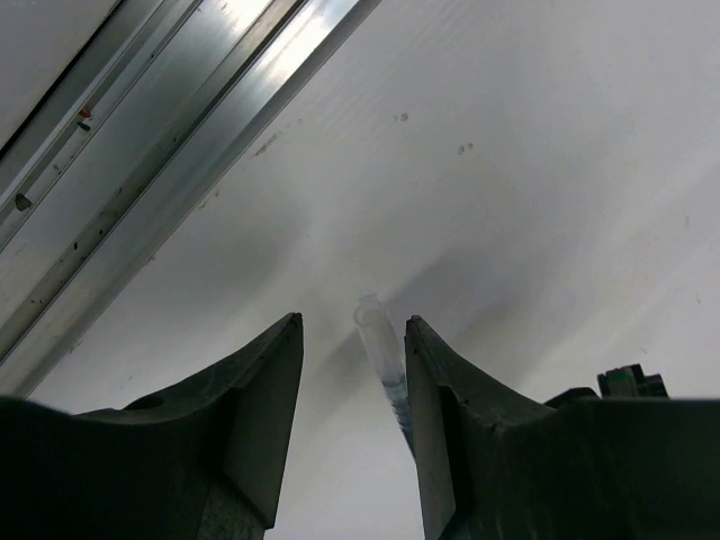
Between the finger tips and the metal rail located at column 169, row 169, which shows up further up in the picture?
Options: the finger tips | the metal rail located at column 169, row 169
the metal rail located at column 169, row 169
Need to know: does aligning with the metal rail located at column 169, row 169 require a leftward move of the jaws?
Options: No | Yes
Yes
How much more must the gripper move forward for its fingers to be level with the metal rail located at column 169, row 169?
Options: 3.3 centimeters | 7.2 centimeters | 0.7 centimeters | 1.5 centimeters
7.2 centimeters
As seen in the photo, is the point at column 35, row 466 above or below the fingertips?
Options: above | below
below
